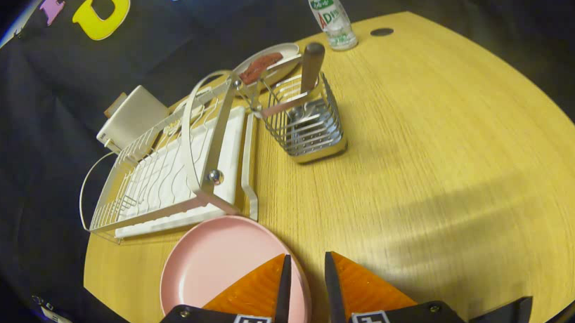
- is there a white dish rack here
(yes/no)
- Yes.
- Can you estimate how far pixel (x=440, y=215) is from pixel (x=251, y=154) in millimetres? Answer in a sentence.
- The distance separating pixel (x=251, y=154) and pixel (x=440, y=215) is roughly 230 mm.
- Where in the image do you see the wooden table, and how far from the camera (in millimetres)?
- (x=447, y=171), 168 mm
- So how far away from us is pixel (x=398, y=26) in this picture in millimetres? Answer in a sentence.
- The distance from the camera to pixel (x=398, y=26) is 392 mm.
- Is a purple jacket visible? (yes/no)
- No.
